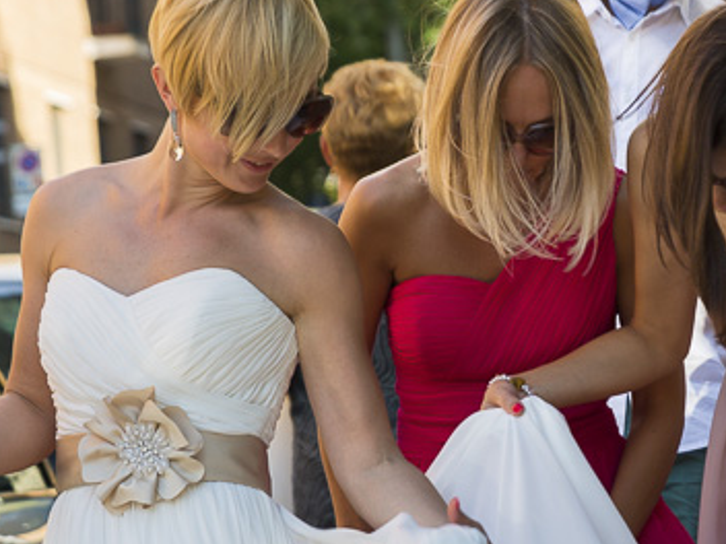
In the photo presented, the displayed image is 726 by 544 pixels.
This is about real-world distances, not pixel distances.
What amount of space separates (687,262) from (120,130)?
37785 millimetres

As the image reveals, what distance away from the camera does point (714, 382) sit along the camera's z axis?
17.8ft

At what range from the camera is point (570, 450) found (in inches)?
156

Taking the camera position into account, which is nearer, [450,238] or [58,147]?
[450,238]

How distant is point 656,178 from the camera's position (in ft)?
12.7

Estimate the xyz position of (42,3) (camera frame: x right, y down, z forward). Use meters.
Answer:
(-5.05, -4.25, 36.42)

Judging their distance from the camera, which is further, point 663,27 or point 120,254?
point 663,27

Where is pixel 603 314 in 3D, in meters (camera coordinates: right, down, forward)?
(0.45, 0.08, 4.25)

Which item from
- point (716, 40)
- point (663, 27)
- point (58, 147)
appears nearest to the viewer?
point (716, 40)

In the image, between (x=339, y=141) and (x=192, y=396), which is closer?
(x=192, y=396)

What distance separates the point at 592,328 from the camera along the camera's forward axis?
4.24m

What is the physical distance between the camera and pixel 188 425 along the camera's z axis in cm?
386

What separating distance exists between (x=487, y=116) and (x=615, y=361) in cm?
50

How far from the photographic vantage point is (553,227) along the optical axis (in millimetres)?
4104

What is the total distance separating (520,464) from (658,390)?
0.45 m

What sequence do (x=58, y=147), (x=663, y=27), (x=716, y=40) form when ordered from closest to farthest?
(x=716, y=40) < (x=663, y=27) < (x=58, y=147)

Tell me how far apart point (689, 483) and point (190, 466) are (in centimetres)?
166

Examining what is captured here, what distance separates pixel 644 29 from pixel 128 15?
35.2 metres

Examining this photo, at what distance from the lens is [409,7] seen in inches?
1824

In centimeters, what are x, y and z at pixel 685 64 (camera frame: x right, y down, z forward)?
(55, -35, 384)

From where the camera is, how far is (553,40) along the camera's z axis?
13.4 feet

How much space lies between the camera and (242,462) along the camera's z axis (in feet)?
12.8

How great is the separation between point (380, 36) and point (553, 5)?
43133mm
